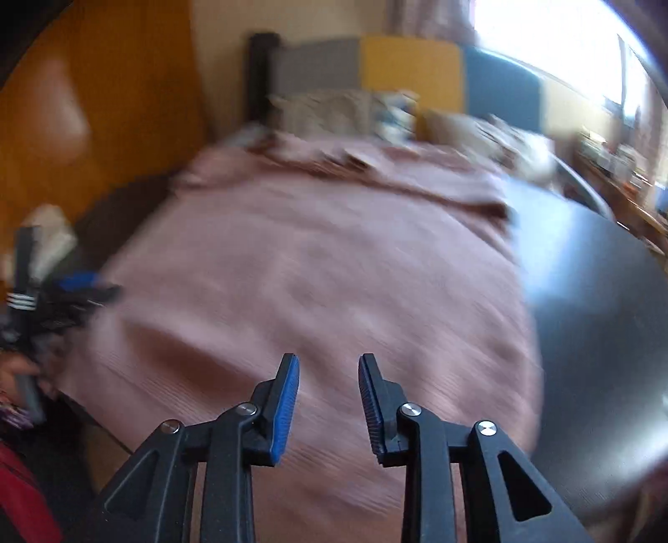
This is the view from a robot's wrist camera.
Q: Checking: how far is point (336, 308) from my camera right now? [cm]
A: 17.7cm
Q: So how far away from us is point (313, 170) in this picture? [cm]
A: 31.4cm
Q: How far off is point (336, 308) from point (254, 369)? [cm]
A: 6.9cm
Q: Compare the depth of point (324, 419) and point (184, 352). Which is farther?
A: Point (184, 352)
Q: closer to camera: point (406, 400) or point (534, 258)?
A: Point (406, 400)
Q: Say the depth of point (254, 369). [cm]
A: 14.7cm
